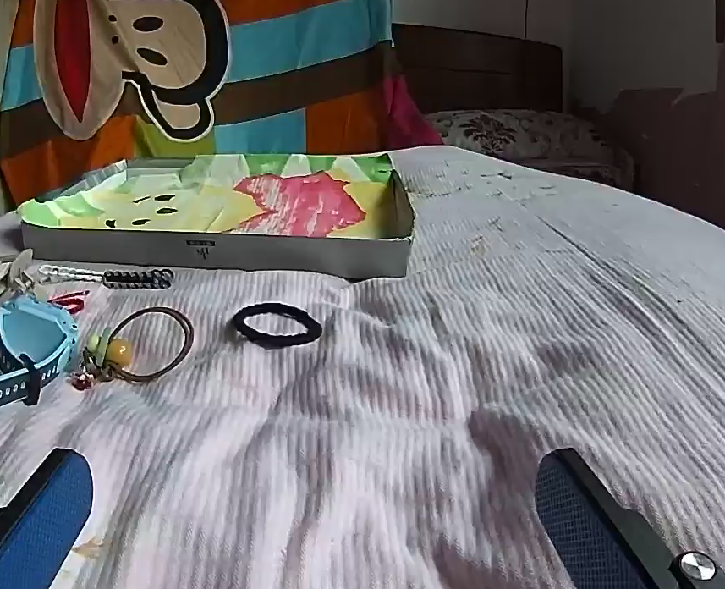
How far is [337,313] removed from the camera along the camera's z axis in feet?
1.111

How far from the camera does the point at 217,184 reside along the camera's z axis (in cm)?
58.3

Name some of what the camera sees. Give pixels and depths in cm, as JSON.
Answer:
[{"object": "shallow tray", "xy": [307, 259], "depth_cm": 39.4}]

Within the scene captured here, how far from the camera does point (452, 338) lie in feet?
0.976

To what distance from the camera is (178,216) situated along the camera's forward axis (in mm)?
507

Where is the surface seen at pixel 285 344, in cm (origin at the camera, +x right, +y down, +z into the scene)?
(-4.4, 2.9, 29.9)

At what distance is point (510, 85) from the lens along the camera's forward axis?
1.736 metres

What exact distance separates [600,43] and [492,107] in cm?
47.2

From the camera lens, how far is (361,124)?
152.6 centimetres

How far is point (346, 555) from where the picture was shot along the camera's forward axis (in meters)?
0.174

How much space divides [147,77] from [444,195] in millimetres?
1237

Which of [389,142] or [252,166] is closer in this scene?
[252,166]

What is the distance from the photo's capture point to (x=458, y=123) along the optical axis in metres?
1.399

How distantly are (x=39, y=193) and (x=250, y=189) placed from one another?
3.713 ft

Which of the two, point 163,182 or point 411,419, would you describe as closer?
point 411,419

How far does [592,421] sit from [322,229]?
339mm

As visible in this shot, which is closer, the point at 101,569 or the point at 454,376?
the point at 101,569

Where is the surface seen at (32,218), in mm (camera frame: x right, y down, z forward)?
(-301, -72, 405)
